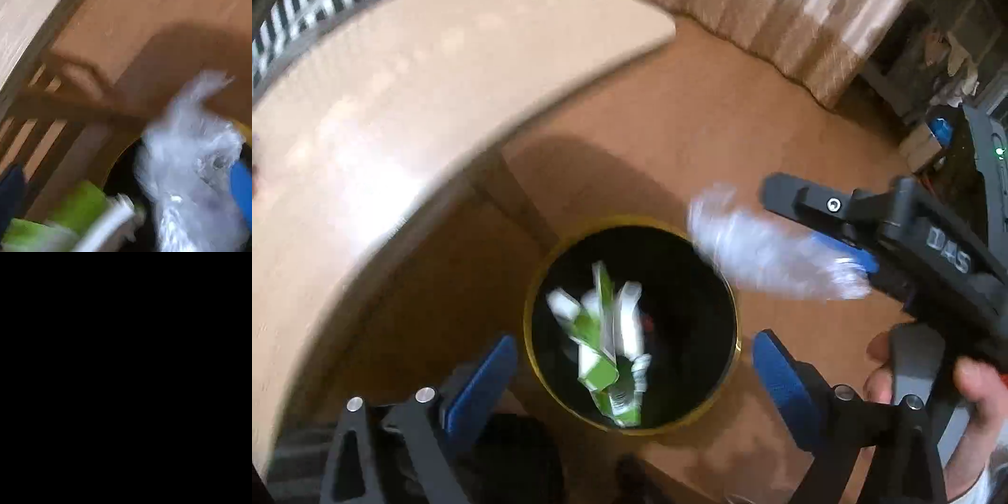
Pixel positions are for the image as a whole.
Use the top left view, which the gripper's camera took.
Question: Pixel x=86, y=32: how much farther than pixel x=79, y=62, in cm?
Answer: Just about 18.6 centimetres.

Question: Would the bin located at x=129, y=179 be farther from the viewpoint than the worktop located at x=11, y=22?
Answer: Yes

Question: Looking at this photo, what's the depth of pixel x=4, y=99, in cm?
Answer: Somewhere near 22.0 centimetres.

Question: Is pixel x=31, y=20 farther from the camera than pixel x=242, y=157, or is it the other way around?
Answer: Pixel x=31, y=20 is the farther one.

